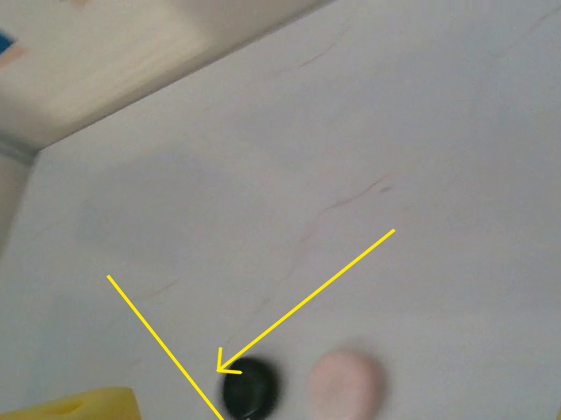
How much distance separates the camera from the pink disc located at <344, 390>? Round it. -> Around 10 inches.
